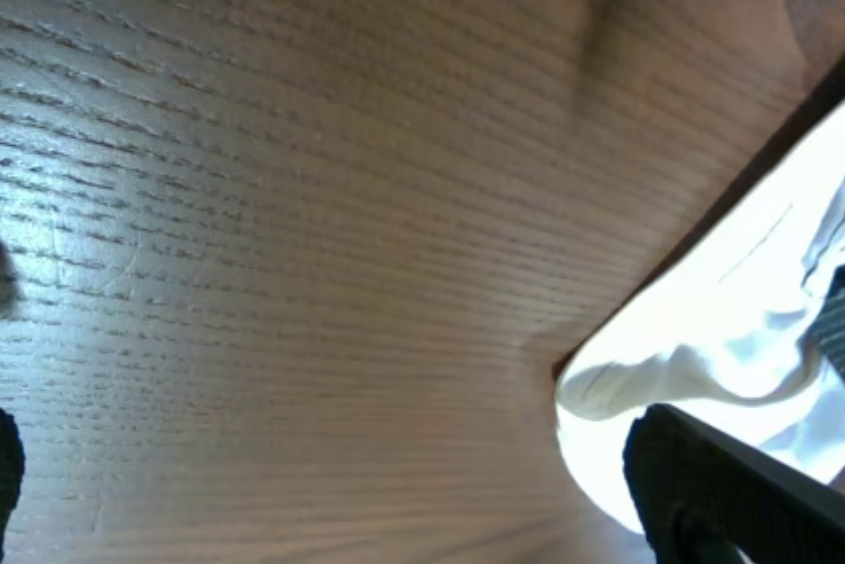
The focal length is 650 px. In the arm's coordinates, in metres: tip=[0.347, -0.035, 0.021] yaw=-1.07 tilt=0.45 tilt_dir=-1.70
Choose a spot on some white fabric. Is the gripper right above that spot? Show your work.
White fabric: pixel (697, 350)
Spot straight below the gripper: (257, 284)
Offset right in the image ≈ 0.120 m
Offset up in the image ≈ -0.060 m
Image right, in the arm's axes = (cos(yaw), sin(yaw)) = (cos(-1.07), sin(-1.07)) = (0.480, -0.877)
Image up, in the arm's axes = (-sin(yaw), cos(yaw)) = (0.877, 0.480)
Move = offset right × image right + offset up × image up = 0.120 × (0.480, -0.877) + (-0.060) × (0.877, 0.480) = (0.005, -0.134) m
Target = tip + move = (0.347, -0.035) + (0.005, -0.134) = (0.352, -0.169) m
Length of the move = √(0.005² + (-0.134)²) = 0.134 m
Lined up (within 0.02 m)? 0.134 ≥ 0.02, so no
